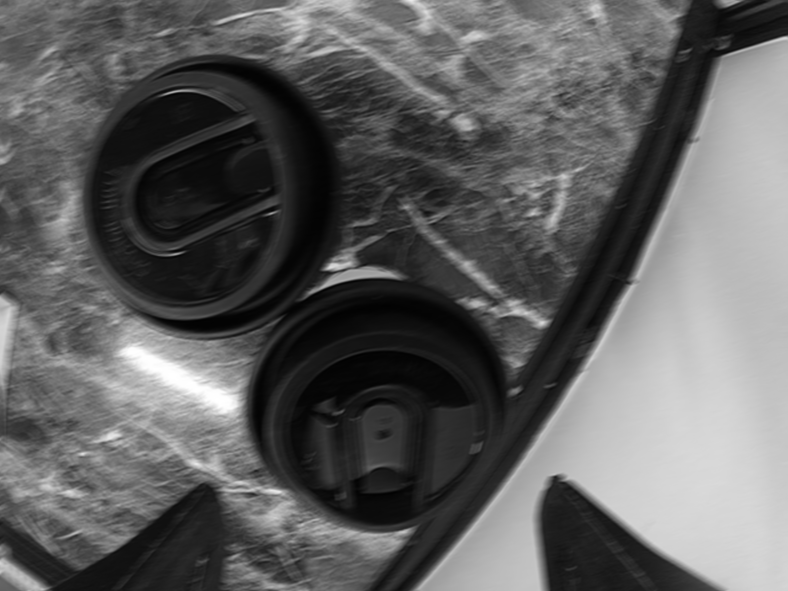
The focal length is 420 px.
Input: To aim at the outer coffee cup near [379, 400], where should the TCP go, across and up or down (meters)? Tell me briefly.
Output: Needs 0.001 m left and 0.009 m up to point at the outer coffee cup near [379, 400].
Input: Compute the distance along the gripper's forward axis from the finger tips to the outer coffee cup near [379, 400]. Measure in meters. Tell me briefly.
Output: Roughly 0.032 m ahead of the tips.
